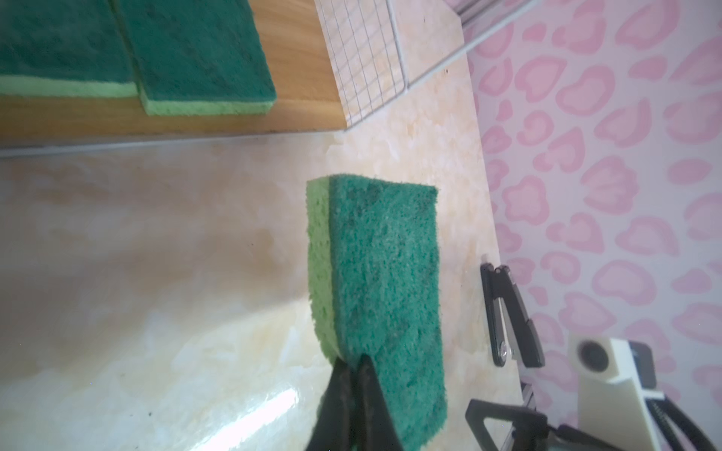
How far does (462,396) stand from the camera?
0.336 metres

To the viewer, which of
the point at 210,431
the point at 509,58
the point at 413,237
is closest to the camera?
the point at 413,237

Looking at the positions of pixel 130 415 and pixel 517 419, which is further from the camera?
pixel 517 419

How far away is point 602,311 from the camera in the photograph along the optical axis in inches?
17.12

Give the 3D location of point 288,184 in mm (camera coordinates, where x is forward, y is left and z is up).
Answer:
(199, 49, 30)

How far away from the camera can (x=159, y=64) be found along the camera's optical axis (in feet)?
0.407

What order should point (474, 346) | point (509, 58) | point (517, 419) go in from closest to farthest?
1. point (517, 419)
2. point (474, 346)
3. point (509, 58)

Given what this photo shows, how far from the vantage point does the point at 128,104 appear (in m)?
0.129

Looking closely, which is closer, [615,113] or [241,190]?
[241,190]

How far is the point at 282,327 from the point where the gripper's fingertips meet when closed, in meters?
0.102

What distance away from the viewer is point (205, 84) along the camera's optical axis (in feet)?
0.451

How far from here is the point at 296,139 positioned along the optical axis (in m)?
0.209

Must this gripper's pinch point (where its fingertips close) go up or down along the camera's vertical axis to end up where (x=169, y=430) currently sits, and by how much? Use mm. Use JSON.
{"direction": "down", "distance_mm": 52}

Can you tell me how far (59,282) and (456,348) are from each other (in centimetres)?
37.9

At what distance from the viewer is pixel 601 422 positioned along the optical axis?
194 mm

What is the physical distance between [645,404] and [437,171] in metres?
0.278

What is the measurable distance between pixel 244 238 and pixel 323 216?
4.21 inches

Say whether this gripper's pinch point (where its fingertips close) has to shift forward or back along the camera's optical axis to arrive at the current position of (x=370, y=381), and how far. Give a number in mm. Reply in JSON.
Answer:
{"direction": "back", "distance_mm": 17}

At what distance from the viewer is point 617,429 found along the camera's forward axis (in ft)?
0.611

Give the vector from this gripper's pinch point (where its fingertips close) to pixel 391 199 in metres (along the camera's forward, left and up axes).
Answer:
(0.009, -0.017, 0.061)

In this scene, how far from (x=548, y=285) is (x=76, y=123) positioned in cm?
64.6

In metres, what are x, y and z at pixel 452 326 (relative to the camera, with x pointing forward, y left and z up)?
(0.339, -0.136, -0.127)

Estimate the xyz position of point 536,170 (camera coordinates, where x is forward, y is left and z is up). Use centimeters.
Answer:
(47.9, -35.3, 9.8)

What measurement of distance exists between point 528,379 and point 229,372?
61.8 cm

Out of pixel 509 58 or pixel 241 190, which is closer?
pixel 241 190

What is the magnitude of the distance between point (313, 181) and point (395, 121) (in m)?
0.247

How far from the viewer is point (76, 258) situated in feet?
0.393
